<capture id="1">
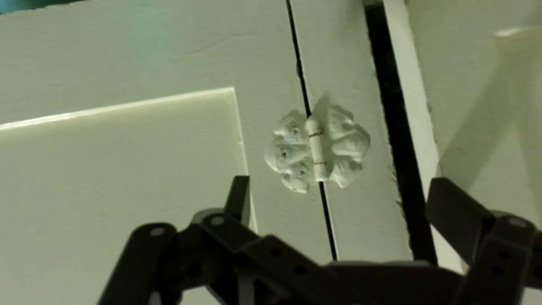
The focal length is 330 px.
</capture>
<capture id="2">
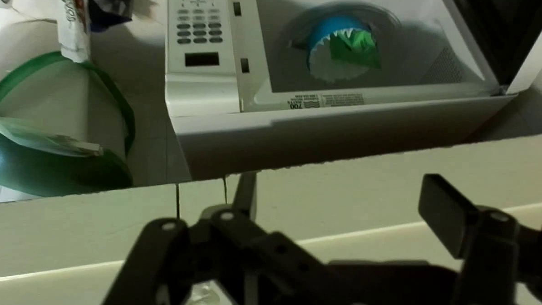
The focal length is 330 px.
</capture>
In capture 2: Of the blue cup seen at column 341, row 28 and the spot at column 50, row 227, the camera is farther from the blue cup seen at column 341, row 28.
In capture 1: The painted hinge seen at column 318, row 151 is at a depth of 20.0 centimetres.
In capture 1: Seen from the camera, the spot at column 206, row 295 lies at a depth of 20.3 centimetres.
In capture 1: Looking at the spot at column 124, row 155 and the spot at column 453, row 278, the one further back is the spot at column 124, row 155.
